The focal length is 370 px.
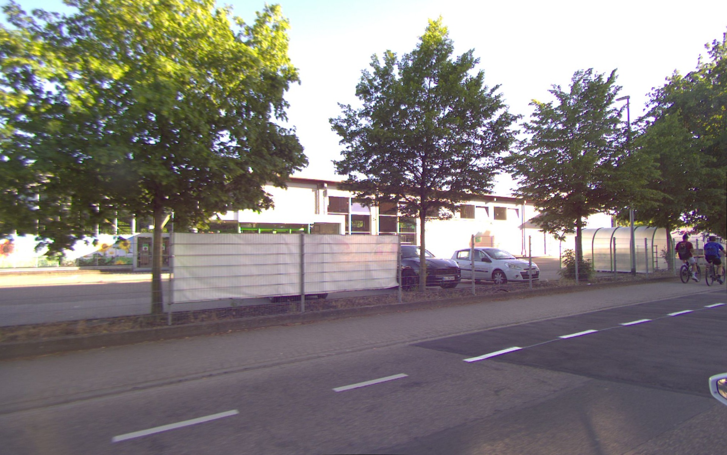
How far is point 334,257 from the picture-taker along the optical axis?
8.36m

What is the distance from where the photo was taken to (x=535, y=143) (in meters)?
14.7

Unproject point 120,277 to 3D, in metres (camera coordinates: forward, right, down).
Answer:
(17.79, -11.72, 2.17)

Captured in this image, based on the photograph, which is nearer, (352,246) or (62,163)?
(62,163)

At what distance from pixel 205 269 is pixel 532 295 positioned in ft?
28.5

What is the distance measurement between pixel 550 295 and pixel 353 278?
590 centimetres

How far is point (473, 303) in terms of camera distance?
944 centimetres

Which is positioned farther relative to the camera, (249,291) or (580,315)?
(580,315)

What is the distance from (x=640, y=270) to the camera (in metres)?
17.8

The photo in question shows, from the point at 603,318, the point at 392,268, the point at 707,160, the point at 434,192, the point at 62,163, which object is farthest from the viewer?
the point at 707,160

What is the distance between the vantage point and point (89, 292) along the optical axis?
12295mm

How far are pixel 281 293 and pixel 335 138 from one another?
13.5ft

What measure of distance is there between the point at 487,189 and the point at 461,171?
0.82m

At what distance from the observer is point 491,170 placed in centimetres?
1032

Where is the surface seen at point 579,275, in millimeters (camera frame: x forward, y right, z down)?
(13964, 7981, 1621)

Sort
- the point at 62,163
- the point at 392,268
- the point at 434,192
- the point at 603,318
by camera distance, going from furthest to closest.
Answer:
the point at 434,192, the point at 392,268, the point at 603,318, the point at 62,163

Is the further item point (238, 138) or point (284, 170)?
point (284, 170)

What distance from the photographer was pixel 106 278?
56.9 feet

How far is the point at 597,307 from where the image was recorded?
29.5ft

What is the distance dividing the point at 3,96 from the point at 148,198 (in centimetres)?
332

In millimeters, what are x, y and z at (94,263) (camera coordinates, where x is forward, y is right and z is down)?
(22883, -16665, 1969)

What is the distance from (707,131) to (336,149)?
22.0 meters

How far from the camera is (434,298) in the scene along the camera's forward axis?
373 inches
